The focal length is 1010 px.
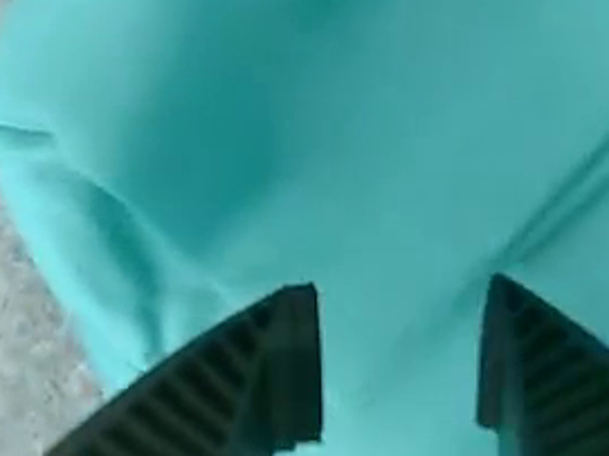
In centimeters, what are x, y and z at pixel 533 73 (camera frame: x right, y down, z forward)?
(3.3, -2.2, 14.3)

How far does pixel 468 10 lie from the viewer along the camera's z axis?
145 mm

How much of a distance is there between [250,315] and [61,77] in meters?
0.06

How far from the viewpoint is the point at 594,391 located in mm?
106

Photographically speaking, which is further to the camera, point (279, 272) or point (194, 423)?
point (279, 272)

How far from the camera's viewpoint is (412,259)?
0.15 metres

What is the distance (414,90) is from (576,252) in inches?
1.31

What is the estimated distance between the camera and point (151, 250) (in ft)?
0.53

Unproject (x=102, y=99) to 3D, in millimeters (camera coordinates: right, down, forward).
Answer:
(-31, -20, 160)

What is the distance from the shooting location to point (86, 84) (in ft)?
0.53

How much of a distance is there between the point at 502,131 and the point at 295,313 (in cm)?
4.4

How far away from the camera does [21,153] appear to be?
16.7cm

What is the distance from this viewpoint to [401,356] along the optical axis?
153mm

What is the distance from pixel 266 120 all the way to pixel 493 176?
0.117 ft

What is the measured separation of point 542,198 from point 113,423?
0.231 feet

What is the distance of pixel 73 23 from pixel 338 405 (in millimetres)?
72

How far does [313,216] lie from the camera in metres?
0.15

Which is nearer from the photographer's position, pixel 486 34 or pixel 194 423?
pixel 194 423

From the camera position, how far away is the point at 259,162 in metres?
0.16

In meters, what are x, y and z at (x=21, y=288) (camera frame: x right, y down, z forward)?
(-0.046, 0.010, 0.171)

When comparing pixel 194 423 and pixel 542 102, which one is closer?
pixel 194 423
